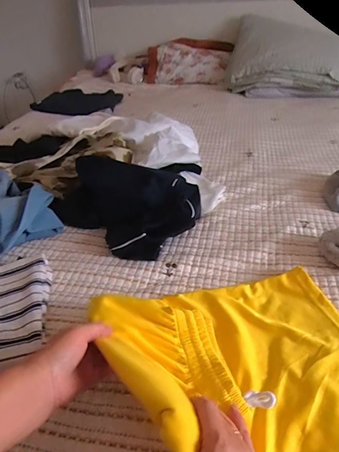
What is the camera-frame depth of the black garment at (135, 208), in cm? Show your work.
Opposite edges: (77, 158), (194, 226)
Physical size across the view ≈ 31.8 cm
Size in the image = √((194 - 77)² + (226 - 158)²) = 135 px
Focal length ≈ 320 px
Distance = focal length × physical size / size in the image = 320 × 31.8 / 135 = 75.4 cm
